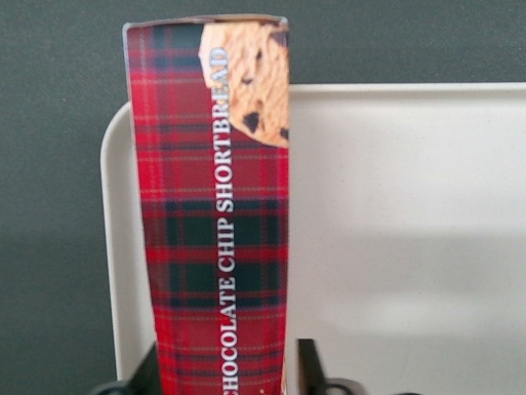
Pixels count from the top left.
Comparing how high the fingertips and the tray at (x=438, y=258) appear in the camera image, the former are lower.
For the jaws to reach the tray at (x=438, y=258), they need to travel 102 mm to the right, 29 mm up and 41 mm forward.
